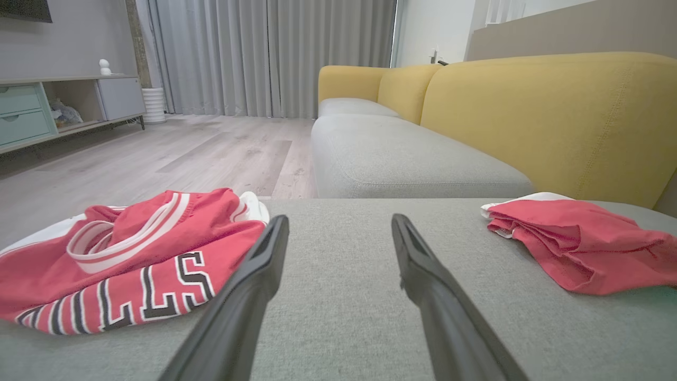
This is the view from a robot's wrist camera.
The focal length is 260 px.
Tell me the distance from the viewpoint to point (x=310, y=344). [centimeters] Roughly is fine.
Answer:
19 cm
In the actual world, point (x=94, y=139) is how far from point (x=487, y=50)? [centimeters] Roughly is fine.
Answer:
301 cm
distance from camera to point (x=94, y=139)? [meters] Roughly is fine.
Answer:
2.09 m
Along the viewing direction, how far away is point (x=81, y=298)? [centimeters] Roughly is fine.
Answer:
19 cm
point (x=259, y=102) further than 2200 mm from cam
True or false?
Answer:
true
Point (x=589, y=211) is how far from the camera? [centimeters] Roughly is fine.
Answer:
27 cm
